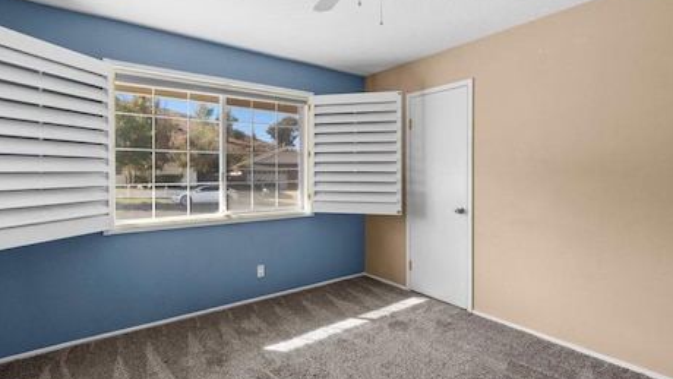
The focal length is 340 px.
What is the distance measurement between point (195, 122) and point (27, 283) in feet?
5.31

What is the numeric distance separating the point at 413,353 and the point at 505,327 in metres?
0.92

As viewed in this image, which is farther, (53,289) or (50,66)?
(53,289)

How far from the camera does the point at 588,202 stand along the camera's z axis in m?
2.49

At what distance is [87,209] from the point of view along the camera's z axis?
2.04 metres

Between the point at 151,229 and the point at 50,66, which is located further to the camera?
the point at 151,229

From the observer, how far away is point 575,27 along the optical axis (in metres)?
2.46

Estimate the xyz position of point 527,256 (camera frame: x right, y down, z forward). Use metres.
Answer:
(1.43, 0.50, 2.82)

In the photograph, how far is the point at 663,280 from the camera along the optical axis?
2.24 metres

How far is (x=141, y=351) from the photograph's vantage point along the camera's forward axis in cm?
226

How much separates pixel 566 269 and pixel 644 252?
45 cm

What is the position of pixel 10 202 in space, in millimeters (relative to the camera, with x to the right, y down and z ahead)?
(-1672, 67, 1607)

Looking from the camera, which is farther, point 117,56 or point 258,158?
point 258,158

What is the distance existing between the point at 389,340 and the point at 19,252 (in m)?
2.57

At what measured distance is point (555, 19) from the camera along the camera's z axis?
2.54 meters

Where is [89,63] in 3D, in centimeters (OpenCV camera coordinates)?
(-155, -79, 197)

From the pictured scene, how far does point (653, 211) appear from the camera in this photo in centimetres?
225

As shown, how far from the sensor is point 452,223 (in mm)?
3289

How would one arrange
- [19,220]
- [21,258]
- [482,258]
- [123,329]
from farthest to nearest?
[482,258] > [123,329] > [21,258] > [19,220]

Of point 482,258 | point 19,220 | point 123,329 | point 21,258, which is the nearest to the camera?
point 19,220

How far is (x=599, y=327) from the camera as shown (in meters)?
2.49

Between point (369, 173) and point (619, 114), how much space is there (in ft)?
6.04

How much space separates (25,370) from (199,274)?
120 centimetres
